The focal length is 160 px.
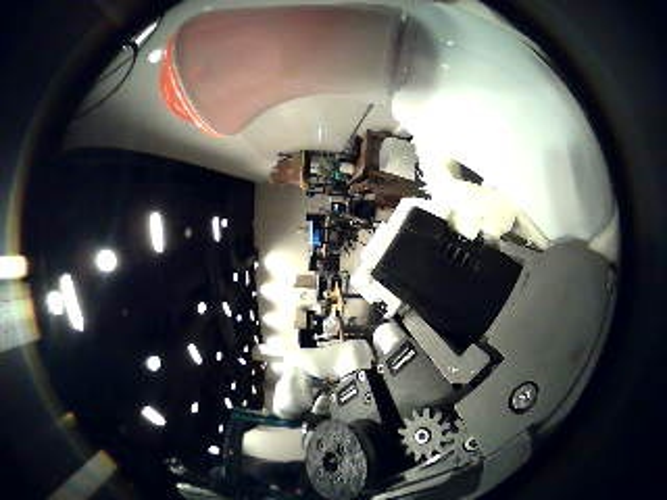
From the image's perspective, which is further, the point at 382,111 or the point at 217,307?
the point at 217,307

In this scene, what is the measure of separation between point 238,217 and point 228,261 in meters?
1.591

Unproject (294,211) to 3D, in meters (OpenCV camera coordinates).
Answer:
(-1.422, -1.350, 5.902)

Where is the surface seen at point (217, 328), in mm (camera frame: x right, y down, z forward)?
(-3342, 2395, 3639)

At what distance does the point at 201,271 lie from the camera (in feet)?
10.577

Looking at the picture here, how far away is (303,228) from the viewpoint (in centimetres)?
589.0

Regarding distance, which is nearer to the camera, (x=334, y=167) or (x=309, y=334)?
(x=334, y=167)

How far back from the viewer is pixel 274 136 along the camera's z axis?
1571 millimetres

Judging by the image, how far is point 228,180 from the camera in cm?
415.1

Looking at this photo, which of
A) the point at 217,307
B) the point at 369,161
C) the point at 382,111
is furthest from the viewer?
the point at 217,307

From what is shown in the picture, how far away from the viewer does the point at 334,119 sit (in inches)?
45.92

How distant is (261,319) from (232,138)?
22.817 feet

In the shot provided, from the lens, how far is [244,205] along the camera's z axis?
5326 mm

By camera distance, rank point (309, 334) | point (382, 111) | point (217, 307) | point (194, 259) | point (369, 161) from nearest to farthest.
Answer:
point (382, 111)
point (369, 161)
point (309, 334)
point (194, 259)
point (217, 307)

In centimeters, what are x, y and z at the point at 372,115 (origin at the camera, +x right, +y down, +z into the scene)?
(32.1, -104.9, 100.8)

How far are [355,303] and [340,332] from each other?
221.5 centimetres

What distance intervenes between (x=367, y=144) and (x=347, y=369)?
4.938 feet

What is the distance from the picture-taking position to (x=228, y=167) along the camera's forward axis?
10.370 ft

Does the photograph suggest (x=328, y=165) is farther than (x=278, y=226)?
No

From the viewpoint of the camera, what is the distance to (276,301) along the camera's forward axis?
623.2cm

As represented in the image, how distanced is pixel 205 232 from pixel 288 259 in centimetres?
324.0

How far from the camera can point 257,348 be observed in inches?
235.38

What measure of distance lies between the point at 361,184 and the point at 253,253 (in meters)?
5.825
